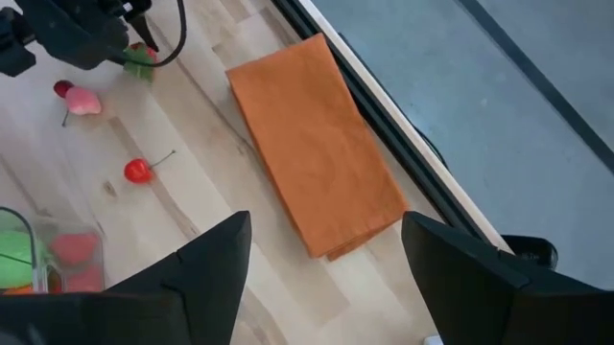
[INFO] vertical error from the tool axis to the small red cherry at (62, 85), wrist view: up: 26 millimeters
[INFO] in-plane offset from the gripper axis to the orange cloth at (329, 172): right: 14 millimeters, down: 66 millimeters
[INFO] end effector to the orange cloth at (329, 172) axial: 227 millimeters
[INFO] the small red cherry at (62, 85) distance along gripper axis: 248 millimeters
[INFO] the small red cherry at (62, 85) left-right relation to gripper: left
